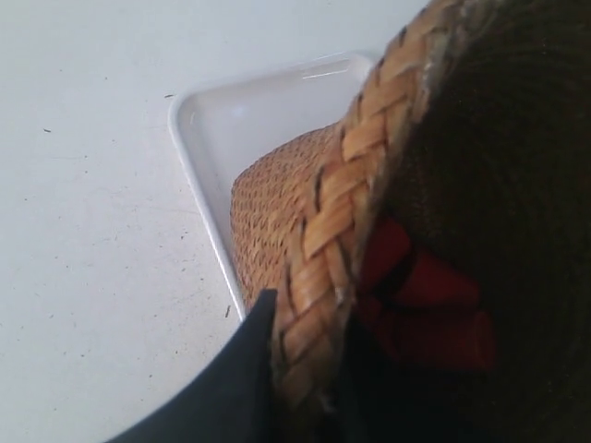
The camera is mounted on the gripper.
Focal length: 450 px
Prompt: What margin of depth does pixel (230,154) have over pixel (312,283)? Roughly is fine. Reply in plain English.
Response: The gap is 29 cm.

Prompt: what depth is pixel (118,104) at
Roughly is fine. Reply in plain English.
Response: Its depth is about 34 cm.

Prompt: From pixel (516,173), how far is pixel (230,154)? Roughly is fine. Reply in plain English.
Response: Looks like 22 cm.

